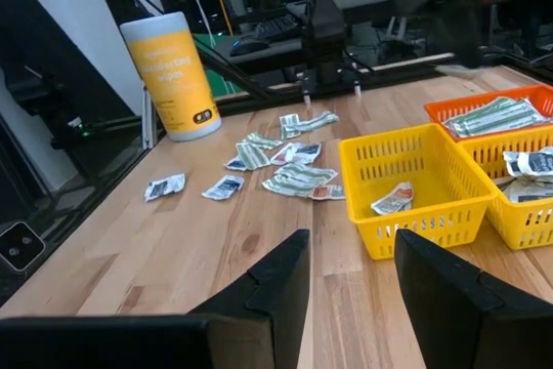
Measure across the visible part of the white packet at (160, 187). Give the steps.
Actual size: about 5.9 cm
Edges: (144, 193), (184, 180)
Size in pixels = sqrt((184 - 144)^2 + (193 - 180)^2) = 42 px
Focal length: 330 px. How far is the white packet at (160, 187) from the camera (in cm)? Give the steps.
Distance = focal length * actual size / size in pixels = 330 * 5.9 / 42 = 46.4 cm
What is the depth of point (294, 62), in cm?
101.0
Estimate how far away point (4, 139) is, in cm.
224.1
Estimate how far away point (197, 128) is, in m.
0.631
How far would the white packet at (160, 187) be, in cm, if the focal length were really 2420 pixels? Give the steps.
Distance = focal length * actual size / size in pixels = 2420 * 5.9 / 42 = 340.0 cm
